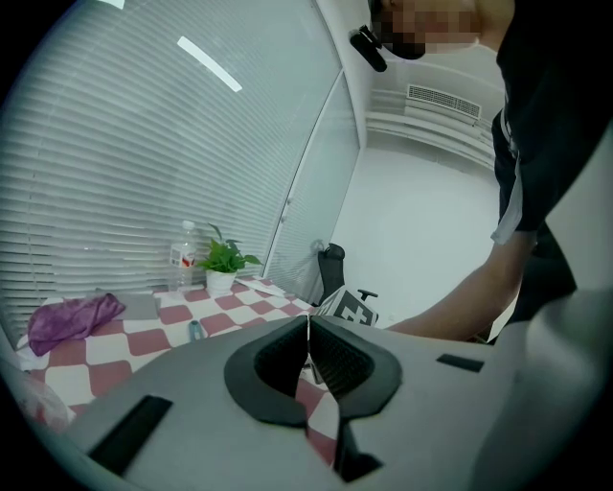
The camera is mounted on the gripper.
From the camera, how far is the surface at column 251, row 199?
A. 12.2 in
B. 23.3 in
B.
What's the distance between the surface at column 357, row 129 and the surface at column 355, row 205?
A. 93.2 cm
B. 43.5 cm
A.
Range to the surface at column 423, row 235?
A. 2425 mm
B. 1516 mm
B.
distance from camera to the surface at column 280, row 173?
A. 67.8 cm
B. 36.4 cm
A.
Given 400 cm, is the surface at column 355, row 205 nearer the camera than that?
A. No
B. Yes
B.
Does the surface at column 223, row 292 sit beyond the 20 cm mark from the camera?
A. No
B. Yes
B.
